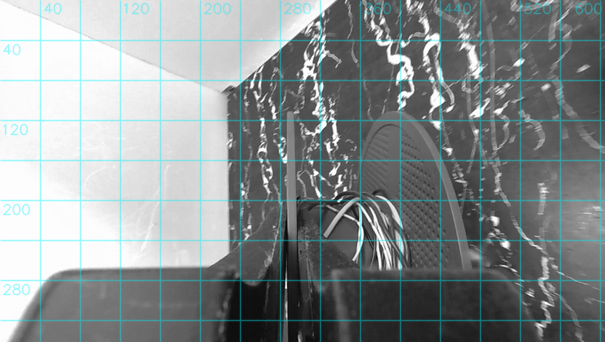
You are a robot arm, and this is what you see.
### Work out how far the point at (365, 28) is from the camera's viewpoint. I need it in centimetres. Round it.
44cm

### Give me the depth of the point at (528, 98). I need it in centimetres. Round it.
28cm

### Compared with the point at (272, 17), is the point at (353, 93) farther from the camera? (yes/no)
no

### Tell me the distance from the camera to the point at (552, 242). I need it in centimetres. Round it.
25cm

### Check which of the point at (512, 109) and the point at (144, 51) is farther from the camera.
the point at (144, 51)

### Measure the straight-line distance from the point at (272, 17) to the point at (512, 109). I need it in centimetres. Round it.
42cm

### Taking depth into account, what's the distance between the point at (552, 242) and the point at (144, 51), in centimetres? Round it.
68cm

